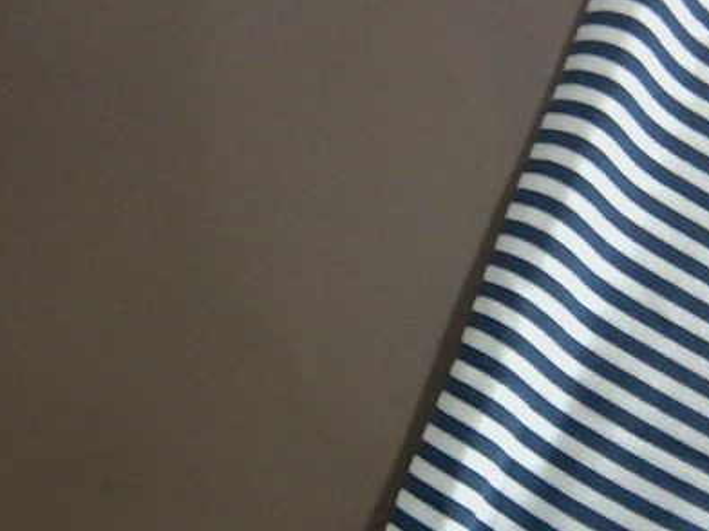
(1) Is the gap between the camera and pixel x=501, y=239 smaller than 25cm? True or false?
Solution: True
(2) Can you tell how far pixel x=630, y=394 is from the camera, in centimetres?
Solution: ~17.5cm
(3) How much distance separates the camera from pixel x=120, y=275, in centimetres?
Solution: ~16.7cm
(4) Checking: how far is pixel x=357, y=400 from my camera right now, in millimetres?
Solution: ~166mm
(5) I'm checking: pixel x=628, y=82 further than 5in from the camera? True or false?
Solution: True
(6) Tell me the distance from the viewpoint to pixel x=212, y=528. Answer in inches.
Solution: ~6.4in
